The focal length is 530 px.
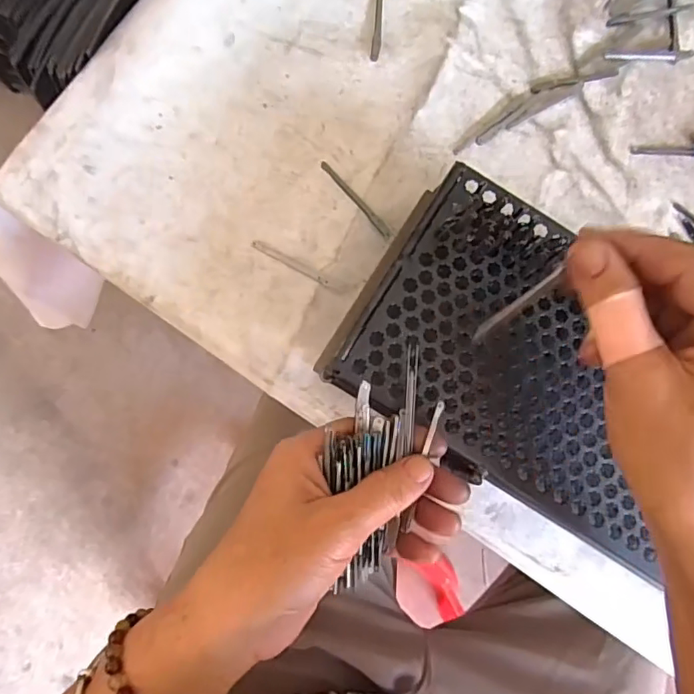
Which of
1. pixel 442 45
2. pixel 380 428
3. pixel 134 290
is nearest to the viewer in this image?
pixel 380 428

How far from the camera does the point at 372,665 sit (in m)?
0.371

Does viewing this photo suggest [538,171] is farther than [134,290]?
Yes

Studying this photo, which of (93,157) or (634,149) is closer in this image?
(93,157)

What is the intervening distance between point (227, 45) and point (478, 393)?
28.5 centimetres

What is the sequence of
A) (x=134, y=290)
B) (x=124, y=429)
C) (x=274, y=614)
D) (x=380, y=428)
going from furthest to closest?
(x=124, y=429) → (x=134, y=290) → (x=380, y=428) → (x=274, y=614)

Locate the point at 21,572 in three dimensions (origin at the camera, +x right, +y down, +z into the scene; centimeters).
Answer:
(-52.7, 36.6, 87.3)

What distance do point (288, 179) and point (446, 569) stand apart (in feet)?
2.586

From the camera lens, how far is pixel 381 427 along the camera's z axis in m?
0.268

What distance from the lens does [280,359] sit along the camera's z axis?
1.113 feet

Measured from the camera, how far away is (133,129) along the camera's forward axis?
1.128 ft

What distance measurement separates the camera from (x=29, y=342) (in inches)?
35.74

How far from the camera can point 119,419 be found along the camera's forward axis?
902 millimetres

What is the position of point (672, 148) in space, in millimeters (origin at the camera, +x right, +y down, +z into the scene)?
(240, -147, 393)

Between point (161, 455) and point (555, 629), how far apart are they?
664mm

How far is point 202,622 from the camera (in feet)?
0.701

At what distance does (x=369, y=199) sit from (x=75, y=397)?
75.0cm

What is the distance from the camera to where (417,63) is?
1.217 ft

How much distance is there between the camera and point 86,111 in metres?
0.340

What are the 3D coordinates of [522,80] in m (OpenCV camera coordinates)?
(0.126, -0.193, 0.382)

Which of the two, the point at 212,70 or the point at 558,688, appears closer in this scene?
the point at 212,70

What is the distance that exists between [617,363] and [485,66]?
267 mm

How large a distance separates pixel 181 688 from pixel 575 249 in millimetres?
236
